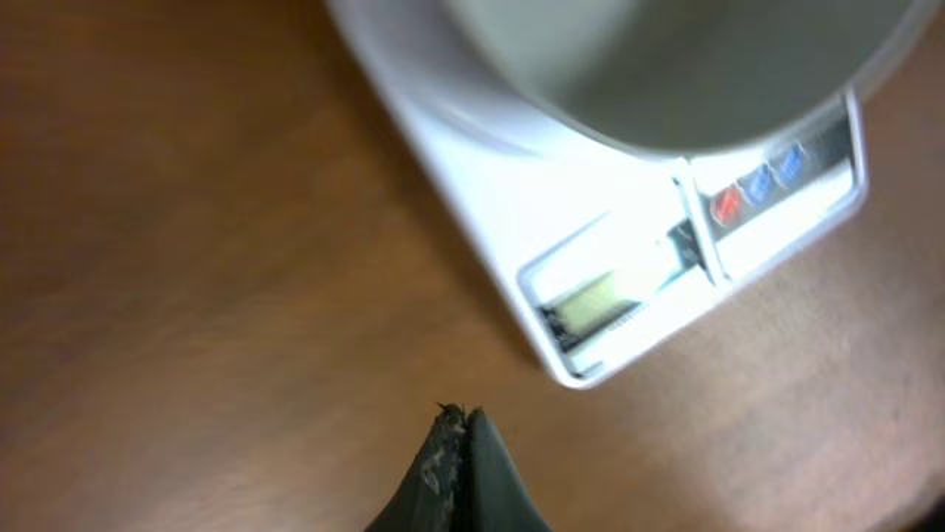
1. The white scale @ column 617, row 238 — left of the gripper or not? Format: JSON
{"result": false}
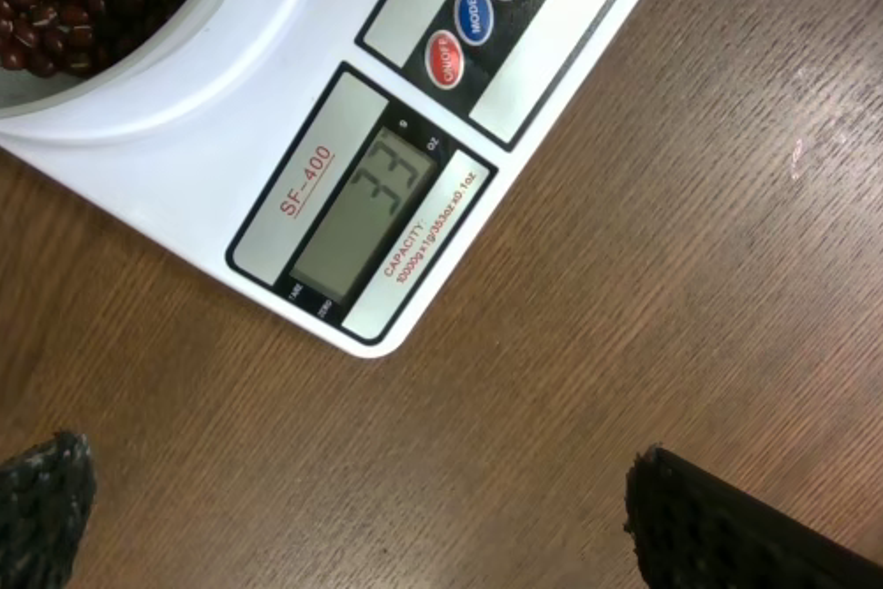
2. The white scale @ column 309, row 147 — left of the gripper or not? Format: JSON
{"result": true}
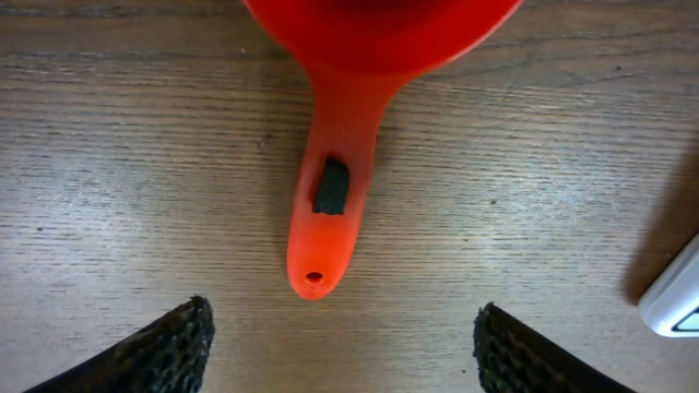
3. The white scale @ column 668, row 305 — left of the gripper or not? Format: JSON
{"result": false}
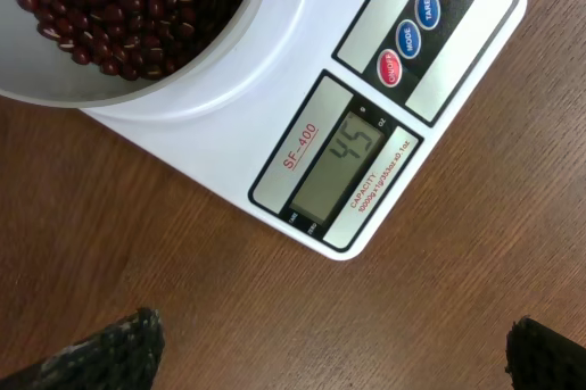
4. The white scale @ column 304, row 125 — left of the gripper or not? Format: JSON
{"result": true}
